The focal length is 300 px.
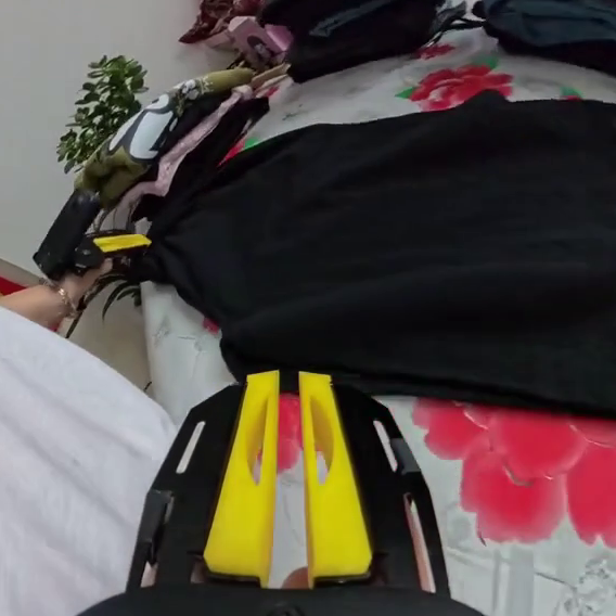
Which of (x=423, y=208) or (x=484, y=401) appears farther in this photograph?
(x=423, y=208)

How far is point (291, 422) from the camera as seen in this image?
0.217 m

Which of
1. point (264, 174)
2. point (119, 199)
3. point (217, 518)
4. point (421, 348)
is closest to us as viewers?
point (217, 518)

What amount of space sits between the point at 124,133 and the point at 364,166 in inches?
17.25

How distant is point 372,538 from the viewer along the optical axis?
0.054 meters

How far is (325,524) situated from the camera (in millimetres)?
57

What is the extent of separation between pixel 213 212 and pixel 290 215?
0.156 m

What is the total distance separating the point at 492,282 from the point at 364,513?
0.490ft

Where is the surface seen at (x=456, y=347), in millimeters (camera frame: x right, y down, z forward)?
(87, 19, 168)

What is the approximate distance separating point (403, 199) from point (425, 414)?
0.173 metres

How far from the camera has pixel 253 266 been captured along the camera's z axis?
0.309 meters

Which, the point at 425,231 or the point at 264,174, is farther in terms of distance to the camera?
the point at 264,174

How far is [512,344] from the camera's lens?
0.497ft

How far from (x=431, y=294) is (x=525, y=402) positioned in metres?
0.081

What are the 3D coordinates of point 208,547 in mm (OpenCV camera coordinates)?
(-21, 51, 49)

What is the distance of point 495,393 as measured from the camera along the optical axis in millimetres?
146

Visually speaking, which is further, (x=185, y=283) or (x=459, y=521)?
(x=185, y=283)

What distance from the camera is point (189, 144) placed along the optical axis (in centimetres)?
56.6

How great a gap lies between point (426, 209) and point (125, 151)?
0.482 m

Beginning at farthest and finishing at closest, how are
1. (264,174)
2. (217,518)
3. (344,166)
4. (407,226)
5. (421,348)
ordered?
(264,174), (344,166), (407,226), (421,348), (217,518)

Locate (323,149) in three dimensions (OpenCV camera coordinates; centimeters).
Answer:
(2.1, -18.4, 33.7)

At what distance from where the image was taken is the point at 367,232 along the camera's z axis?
25.1 centimetres

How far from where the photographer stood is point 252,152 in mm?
418
